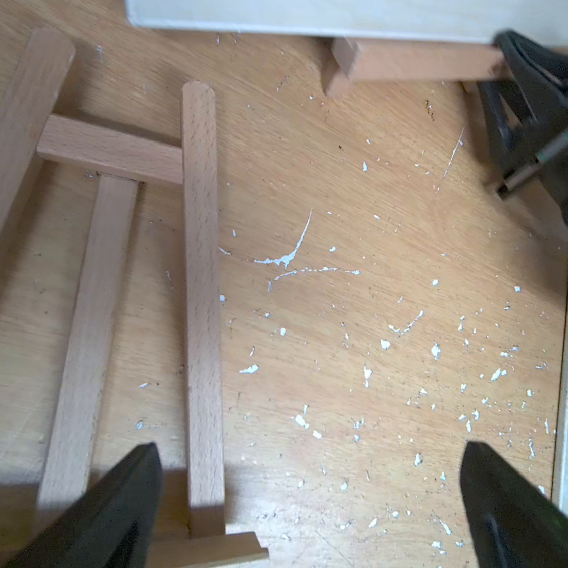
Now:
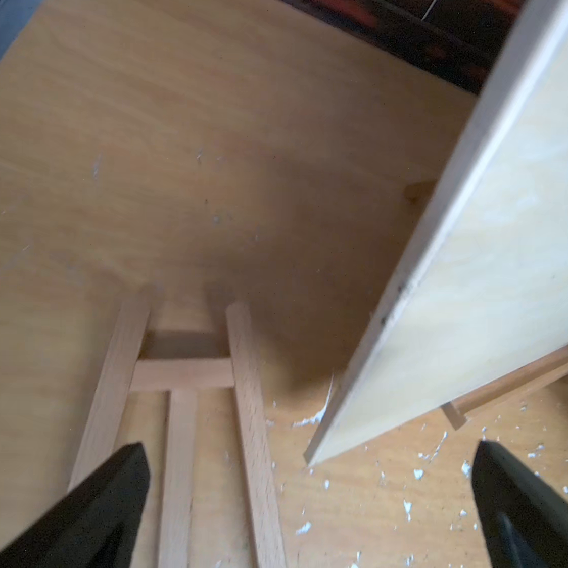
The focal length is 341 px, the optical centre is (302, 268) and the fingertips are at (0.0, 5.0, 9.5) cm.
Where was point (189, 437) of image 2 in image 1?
[120, 237]
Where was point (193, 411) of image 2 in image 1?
[128, 208]
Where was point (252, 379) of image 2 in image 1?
[207, 182]
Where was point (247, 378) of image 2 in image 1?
[201, 179]
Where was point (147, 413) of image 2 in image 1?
[68, 201]
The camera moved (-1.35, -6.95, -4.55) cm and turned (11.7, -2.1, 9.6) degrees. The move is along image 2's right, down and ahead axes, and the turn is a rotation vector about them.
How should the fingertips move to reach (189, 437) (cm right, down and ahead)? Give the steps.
Match in image 1: (120, 237)
Lens distortion: small, but non-square pixels can throw off triangulation
Depth by eye ≈ 22.8 cm
Right of the camera ≈ -7.6 cm
Down from the camera ≈ 10.6 cm
Offset = (right, down, depth) − fingertips = (-7.6, 10.6, 22.8) − (0.0, 5.0, 9.5) = (-7.6, 5.6, 13.3) cm
Between the fingers? no
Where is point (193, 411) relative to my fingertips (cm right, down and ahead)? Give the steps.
Match in image 1: (128, 208)
Lens distortion: small, but non-square pixels can throw off triangulation
Depth by eye ≈ 23.4 cm
Right of the camera ≈ -7.5 cm
Down from the camera ≈ 9.2 cm
Offset = (right, down, depth) − fingertips = (-7.5, 9.2, 23.4) − (0.0, 5.0, 9.5) = (-7.5, 4.2, 13.9) cm
Between the fingers? no
